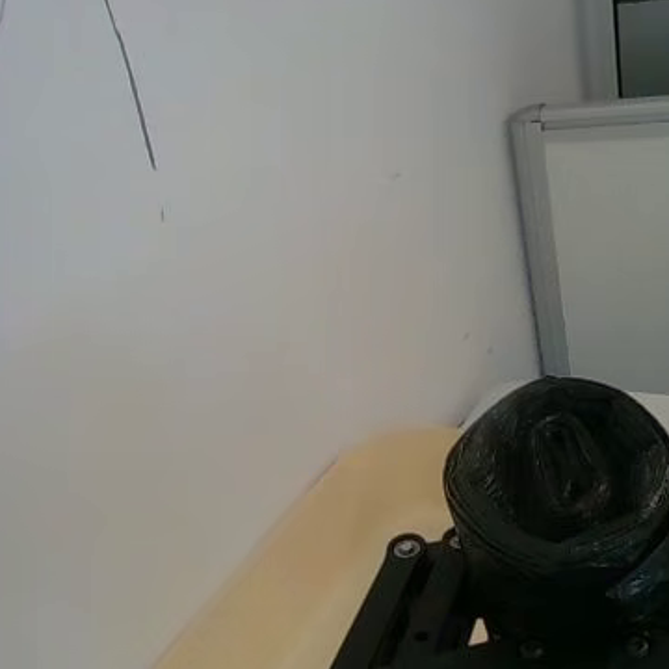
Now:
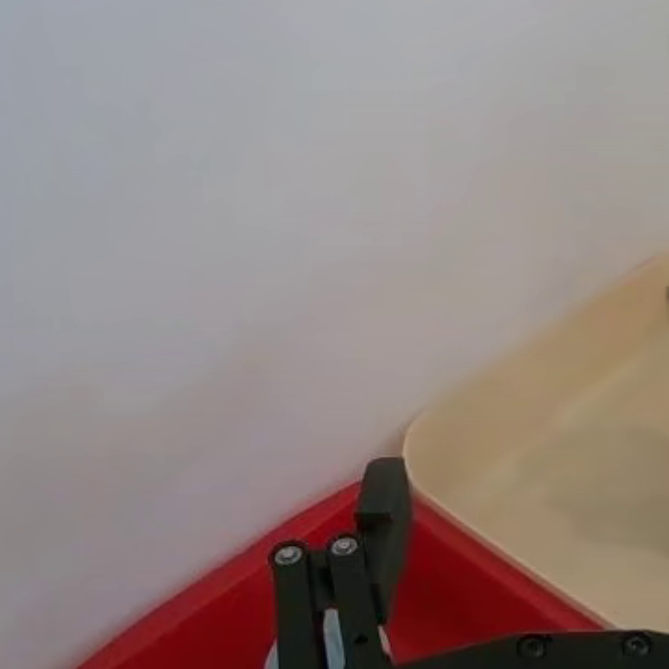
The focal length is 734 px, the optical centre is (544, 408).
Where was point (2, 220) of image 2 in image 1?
out of view
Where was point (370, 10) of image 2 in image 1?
out of view
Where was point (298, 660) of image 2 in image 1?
on the gripper
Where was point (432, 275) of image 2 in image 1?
out of view
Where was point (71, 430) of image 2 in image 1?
out of view
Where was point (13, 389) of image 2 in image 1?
out of view
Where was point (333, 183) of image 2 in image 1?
out of view
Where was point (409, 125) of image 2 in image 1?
out of view
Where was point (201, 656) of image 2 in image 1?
out of view
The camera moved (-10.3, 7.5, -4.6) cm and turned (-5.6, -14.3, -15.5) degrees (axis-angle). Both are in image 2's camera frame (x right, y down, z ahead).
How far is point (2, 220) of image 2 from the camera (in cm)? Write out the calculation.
In image 1: out of view, so can't triangulate
Depth by eye ~ 23.3 cm
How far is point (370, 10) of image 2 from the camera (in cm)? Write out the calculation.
In image 1: out of view, so can't triangulate
Depth by eye ~ 32.4 cm
